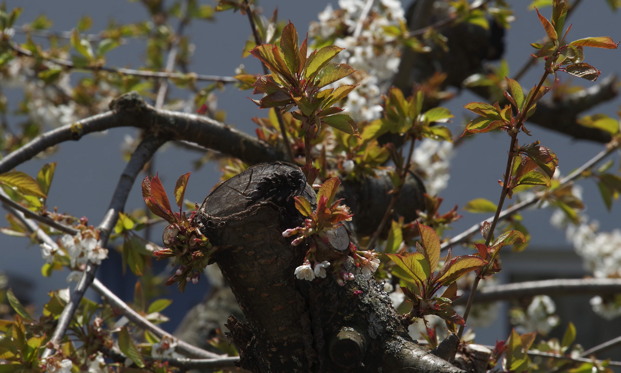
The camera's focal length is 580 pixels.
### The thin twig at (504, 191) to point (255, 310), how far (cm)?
About 28.1cm.

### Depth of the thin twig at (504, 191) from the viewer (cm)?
About 59.5cm.

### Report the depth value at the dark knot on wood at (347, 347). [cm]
About 57.1cm.

